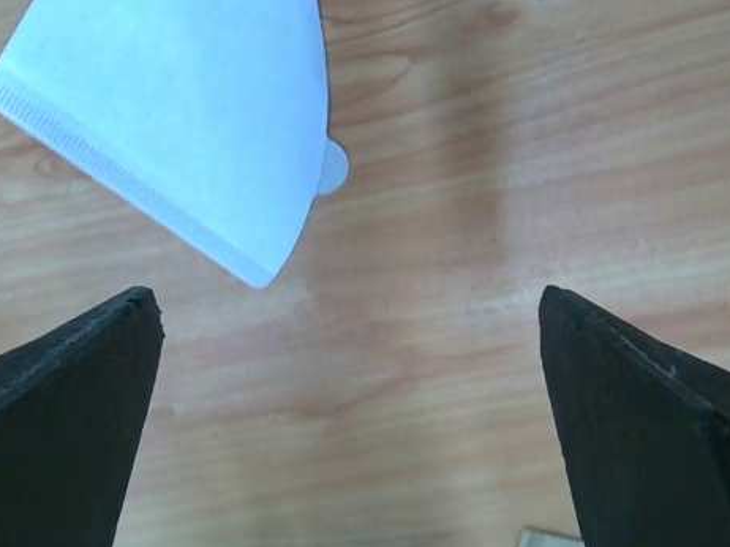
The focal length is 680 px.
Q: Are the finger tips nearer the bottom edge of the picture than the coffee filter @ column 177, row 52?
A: Yes.
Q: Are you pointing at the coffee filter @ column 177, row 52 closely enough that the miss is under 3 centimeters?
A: no
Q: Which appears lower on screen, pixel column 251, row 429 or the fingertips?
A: Pixel column 251, row 429 is lower in the image.
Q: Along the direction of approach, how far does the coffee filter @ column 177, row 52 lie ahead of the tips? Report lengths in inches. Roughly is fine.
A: Looks like 4 inches.
